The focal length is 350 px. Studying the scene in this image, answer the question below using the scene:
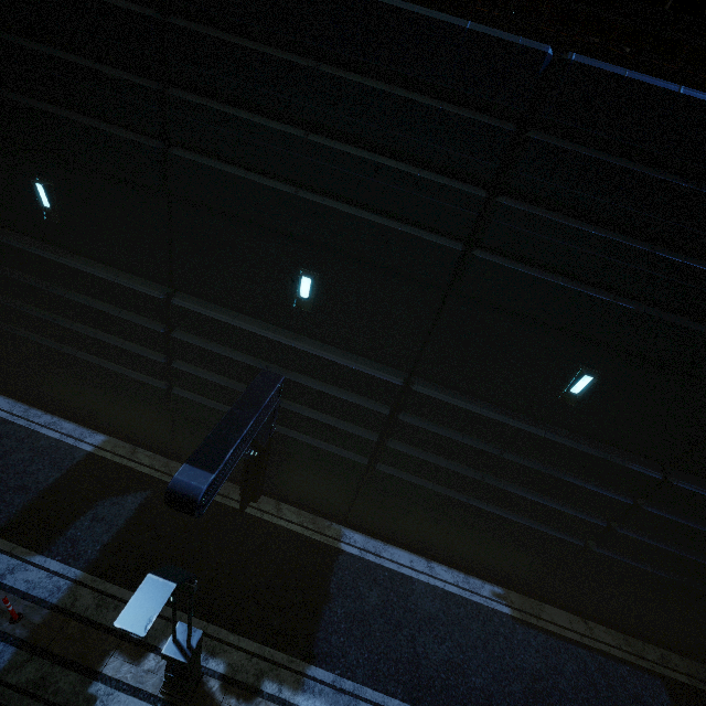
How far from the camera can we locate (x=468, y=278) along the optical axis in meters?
6.54

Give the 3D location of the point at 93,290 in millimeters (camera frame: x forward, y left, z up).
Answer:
(8633, 6353, 1524)

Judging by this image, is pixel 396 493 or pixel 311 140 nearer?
pixel 311 140

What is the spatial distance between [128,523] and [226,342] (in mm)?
5849

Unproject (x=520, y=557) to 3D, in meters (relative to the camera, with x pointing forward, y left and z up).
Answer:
(10.28, -4.87, -5.96)

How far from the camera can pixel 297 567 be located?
32.1 feet

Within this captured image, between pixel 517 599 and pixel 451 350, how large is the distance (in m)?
8.66

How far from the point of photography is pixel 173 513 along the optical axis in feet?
33.1

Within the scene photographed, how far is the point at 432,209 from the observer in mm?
6094

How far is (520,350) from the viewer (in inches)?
284

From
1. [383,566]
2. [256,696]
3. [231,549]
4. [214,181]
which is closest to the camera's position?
[214,181]

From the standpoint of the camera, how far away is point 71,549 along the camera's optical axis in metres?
8.74

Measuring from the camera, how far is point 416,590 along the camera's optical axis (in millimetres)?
10125

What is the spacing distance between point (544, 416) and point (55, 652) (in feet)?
37.3

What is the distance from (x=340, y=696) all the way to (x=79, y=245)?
39.1 ft

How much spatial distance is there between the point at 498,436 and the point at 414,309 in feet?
11.8

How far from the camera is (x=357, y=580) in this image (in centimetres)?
993

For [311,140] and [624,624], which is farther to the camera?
[624,624]

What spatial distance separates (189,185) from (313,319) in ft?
11.6

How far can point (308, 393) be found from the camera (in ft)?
28.6

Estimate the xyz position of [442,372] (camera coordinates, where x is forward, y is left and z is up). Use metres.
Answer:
(7.86, -2.00, -0.43)

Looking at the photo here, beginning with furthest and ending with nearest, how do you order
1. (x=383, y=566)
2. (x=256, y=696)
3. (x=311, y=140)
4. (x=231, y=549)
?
(x=383, y=566)
(x=231, y=549)
(x=256, y=696)
(x=311, y=140)

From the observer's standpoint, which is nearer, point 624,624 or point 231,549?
point 231,549
